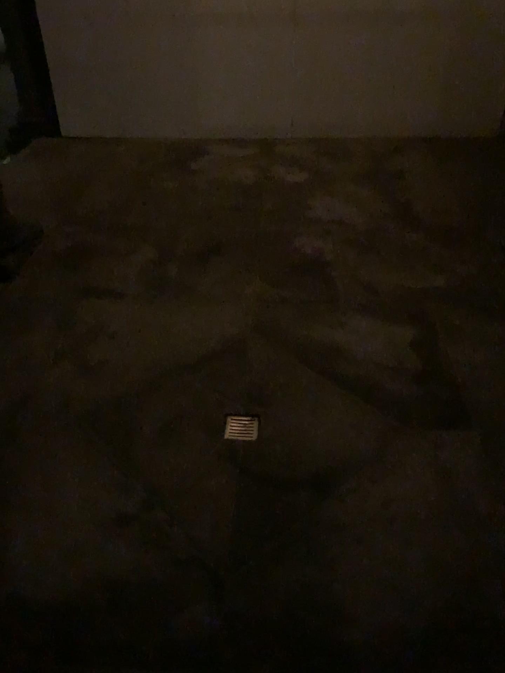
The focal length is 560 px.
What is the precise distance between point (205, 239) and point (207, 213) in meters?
0.45

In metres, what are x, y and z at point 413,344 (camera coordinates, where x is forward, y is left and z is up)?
(2.83, -0.82, -0.08)

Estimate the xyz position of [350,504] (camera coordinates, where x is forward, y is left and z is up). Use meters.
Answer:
(2.04, -0.36, -0.64)

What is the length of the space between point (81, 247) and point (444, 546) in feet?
9.61

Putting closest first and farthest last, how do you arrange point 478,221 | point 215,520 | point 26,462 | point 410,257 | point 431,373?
point 215,520
point 26,462
point 431,373
point 410,257
point 478,221

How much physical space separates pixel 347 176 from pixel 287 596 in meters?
3.85

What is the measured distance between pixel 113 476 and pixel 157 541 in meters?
0.36

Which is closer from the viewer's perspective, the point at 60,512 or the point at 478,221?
the point at 60,512

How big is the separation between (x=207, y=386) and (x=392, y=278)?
144 cm

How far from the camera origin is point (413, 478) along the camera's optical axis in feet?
6.97

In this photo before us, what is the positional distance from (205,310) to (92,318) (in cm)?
62

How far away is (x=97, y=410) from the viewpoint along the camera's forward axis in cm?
247

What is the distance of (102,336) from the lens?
9.61ft

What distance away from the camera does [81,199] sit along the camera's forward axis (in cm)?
448

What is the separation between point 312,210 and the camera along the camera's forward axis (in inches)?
167

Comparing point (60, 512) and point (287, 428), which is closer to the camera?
point (60, 512)

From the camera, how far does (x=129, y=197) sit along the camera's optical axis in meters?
4.52

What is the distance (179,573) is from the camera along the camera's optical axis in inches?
71.6

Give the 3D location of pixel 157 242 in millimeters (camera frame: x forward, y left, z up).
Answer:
(3842, 647, 604)

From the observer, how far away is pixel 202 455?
7.36 ft

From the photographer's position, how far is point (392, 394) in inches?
99.3

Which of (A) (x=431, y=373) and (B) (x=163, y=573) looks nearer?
(B) (x=163, y=573)

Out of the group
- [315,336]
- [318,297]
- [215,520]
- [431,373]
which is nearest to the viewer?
[215,520]
